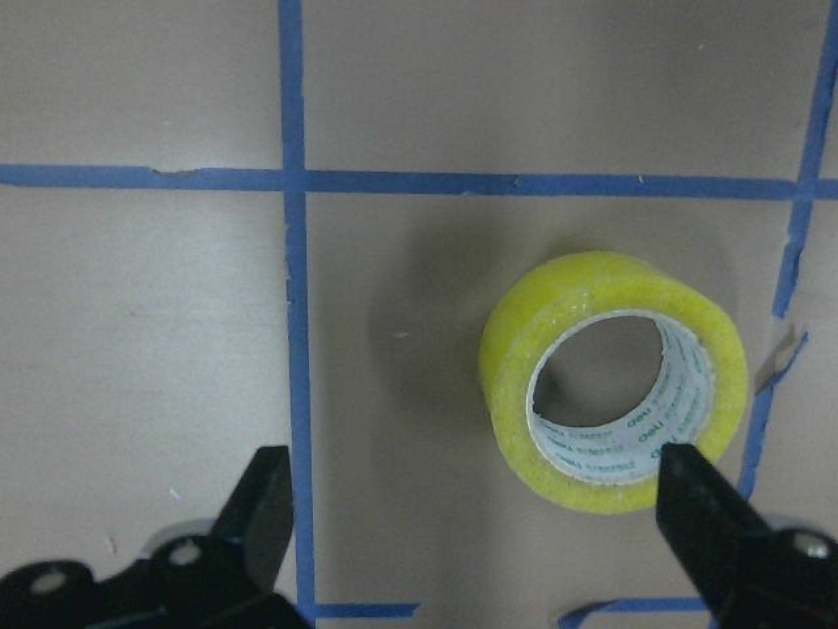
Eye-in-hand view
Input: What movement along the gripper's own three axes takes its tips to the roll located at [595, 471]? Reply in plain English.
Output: The arm brings its fingertips to the roll located at [595, 471] by translating the gripper 6.2 cm to the right, 5.8 cm down and 11.3 cm forward.
